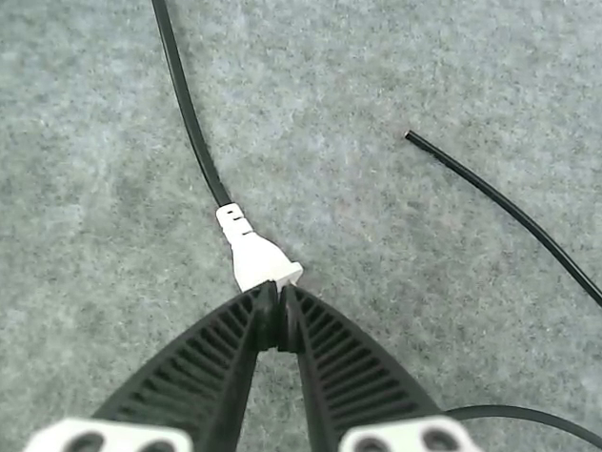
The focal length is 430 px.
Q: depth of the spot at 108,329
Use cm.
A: The spot at 108,329 sits about 15.4 centimeters away.
